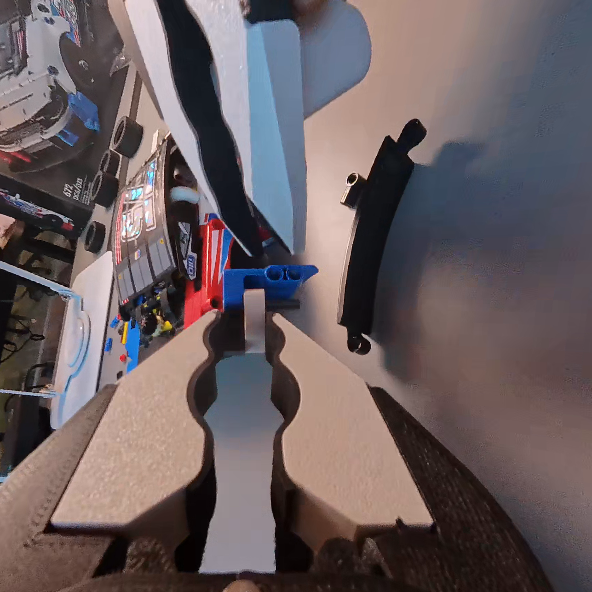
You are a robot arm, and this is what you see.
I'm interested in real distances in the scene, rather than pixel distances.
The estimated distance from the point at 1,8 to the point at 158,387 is 63.6 cm.
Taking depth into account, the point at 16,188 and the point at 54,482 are 58.2 cm apart.
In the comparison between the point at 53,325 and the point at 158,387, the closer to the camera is the point at 158,387.
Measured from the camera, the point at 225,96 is 12.3 cm away.
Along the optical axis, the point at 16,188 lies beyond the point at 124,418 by 41.5 cm.
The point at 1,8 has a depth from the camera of 47.4 cm.
